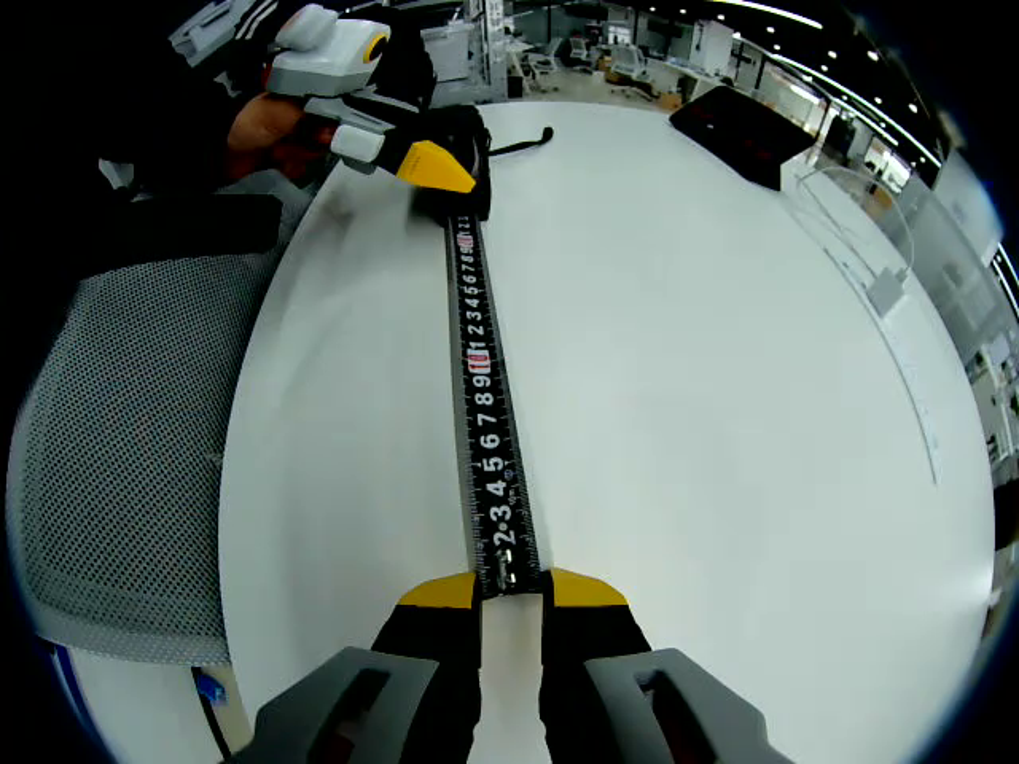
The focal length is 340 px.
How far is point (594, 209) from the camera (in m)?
0.217
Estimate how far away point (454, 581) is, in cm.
9.3
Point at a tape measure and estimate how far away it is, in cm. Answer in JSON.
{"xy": [494, 484], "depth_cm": 12.5}
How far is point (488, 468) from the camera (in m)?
0.130
